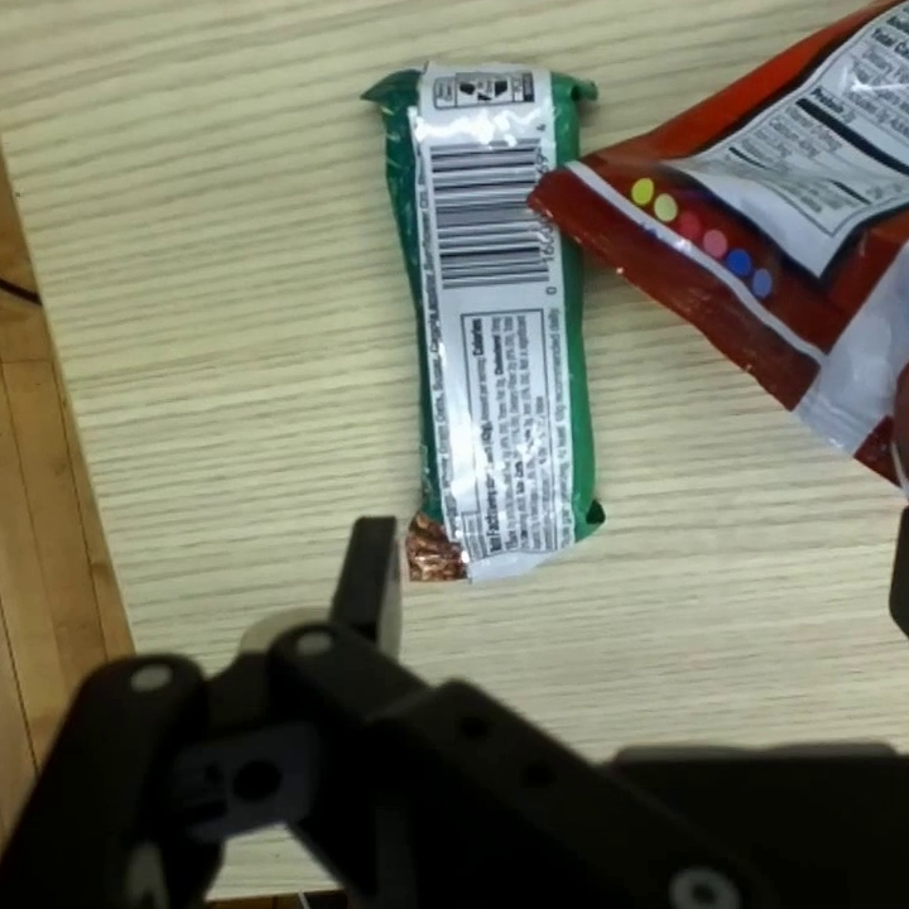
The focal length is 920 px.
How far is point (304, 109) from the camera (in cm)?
22.7
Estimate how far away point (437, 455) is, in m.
0.22
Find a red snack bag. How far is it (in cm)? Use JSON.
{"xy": [870, 227], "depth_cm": 15.4}
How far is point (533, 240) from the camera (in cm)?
20.9
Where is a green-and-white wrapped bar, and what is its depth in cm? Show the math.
Position in the image: (503, 341)
Edge pixels: (480, 66), (489, 577)
Size in pixels = sqrt((489 - 480)^2 + (577 - 66)^2) = 511 px
Physical size ≈ 12.6 cm
Distance = focal length * physical size / size in pixels = 920 * 12.6 / 511 = 22.7 cm
